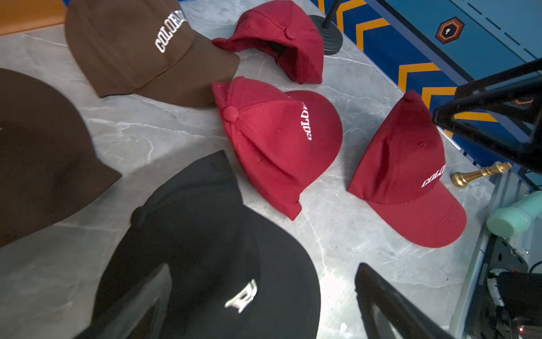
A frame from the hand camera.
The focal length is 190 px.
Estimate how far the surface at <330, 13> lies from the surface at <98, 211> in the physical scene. Somewhere around 54.0 cm.
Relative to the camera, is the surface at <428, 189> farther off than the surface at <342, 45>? Nope.
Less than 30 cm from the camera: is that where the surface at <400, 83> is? Nope.
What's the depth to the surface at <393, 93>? I'd say 46.3 cm.
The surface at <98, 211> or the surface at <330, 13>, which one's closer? Looks like the surface at <98, 211>.
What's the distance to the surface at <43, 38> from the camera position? I'd estimate 28.5 cm.
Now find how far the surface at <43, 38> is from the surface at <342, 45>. About 57.8 cm, straight-line.
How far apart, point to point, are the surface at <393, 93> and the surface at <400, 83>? About 12.5 cm apart.
